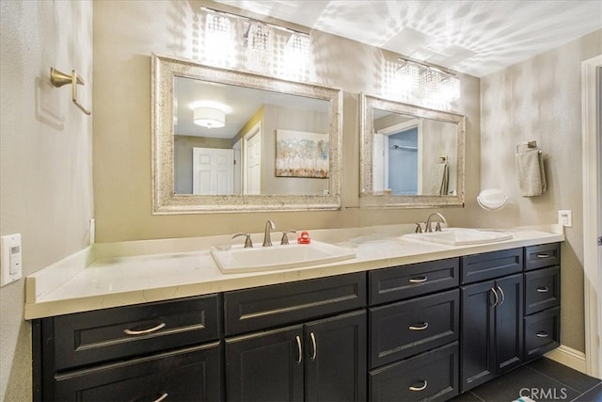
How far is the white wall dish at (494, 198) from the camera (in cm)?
236.9
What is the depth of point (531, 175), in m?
2.123
